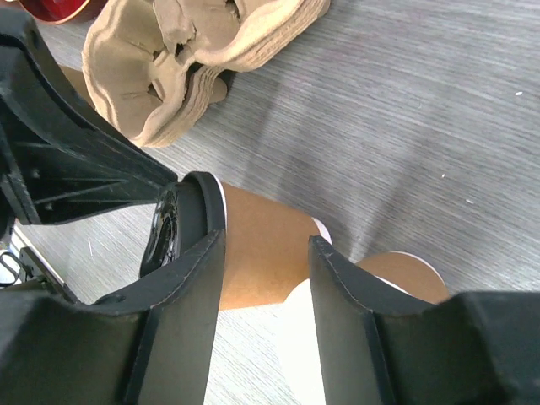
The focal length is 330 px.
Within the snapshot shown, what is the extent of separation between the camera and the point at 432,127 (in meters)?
0.206

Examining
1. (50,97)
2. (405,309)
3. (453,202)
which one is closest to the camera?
(405,309)

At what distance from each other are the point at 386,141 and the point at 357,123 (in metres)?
0.024

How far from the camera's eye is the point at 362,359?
2.46 inches

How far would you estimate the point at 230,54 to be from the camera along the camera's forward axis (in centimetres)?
19.6

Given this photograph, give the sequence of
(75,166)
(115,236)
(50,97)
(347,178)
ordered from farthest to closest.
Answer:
(115,236) > (347,178) > (75,166) > (50,97)

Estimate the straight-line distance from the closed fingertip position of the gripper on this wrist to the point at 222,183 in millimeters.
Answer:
53

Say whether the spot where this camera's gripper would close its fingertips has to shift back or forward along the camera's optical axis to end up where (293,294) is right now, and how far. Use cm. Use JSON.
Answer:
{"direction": "forward", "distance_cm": 1.9}

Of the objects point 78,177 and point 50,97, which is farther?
point 78,177

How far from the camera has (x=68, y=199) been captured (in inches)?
7.63

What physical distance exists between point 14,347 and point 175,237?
14.5cm

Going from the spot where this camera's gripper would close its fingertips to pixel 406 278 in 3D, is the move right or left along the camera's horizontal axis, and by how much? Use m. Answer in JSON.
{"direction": "right", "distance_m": 0.073}

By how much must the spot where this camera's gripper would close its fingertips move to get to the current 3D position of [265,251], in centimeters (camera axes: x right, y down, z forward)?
(0.0, 0.9, 3.3)

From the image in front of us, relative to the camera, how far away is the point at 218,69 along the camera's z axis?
237 mm

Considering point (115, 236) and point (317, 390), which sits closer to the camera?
point (317, 390)

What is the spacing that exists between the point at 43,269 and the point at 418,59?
0.607 metres

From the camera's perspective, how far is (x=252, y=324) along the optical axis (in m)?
0.309

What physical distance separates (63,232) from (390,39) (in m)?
0.505

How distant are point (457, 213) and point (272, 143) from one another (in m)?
0.144

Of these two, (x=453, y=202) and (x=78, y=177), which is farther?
(x=453, y=202)

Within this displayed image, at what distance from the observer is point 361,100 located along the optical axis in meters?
0.228

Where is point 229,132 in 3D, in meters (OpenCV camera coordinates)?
(-0.038, -0.062, 0.295)

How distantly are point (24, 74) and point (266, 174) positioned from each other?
0.583 ft

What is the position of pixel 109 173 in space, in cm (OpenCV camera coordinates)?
(-9.1, -1.6, 18.6)

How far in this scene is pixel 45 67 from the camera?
14.9 cm

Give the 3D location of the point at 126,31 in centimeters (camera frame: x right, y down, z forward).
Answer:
(-11.3, -13.3, 25.5)

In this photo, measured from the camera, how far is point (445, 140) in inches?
7.98
